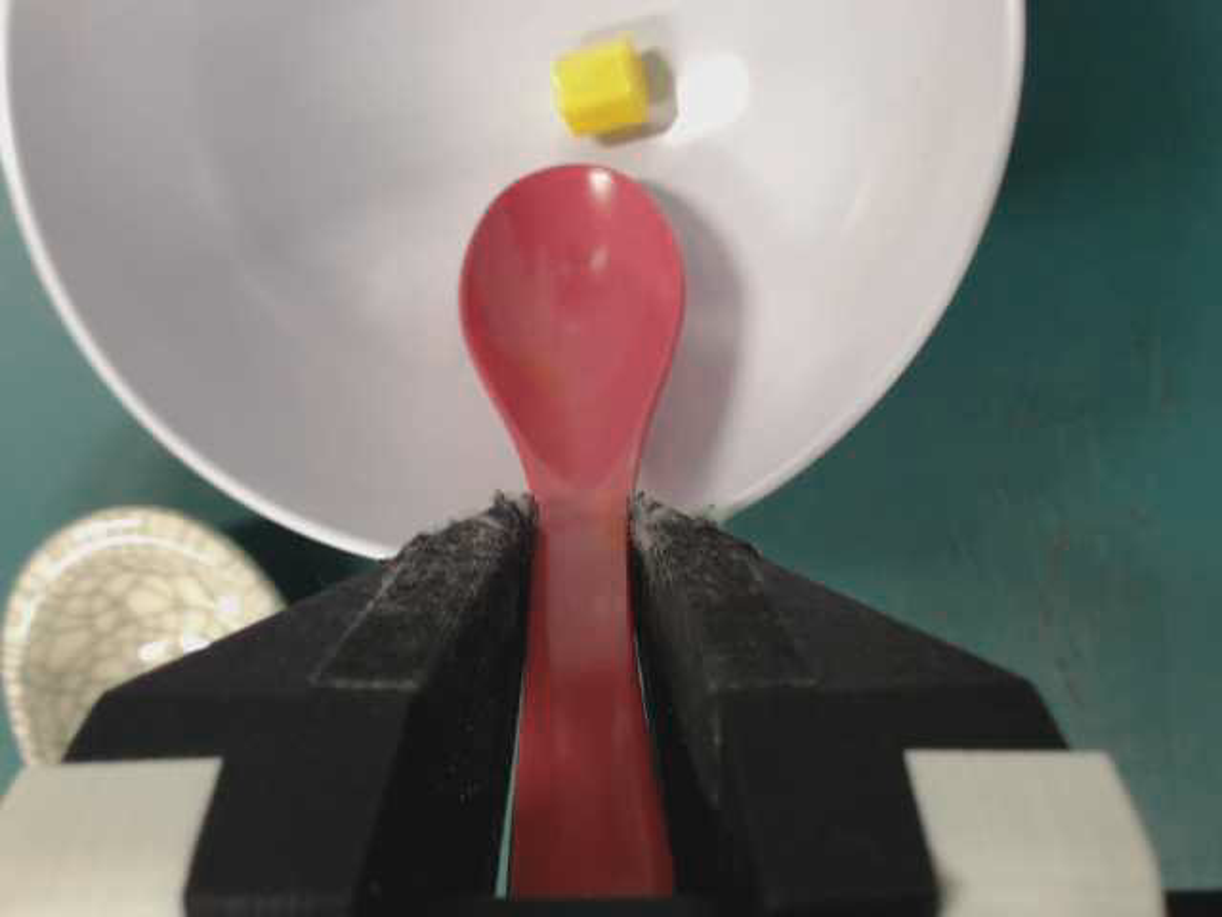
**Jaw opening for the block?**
1.7 cm

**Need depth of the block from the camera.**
22.2 cm

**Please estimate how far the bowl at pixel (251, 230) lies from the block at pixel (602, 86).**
6.7 cm

